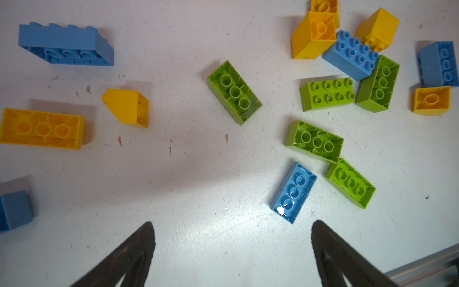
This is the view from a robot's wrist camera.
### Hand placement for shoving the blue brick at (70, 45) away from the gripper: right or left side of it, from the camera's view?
Right.

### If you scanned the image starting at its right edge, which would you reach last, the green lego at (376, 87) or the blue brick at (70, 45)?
The blue brick.

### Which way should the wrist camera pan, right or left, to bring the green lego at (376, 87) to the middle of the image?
Right.

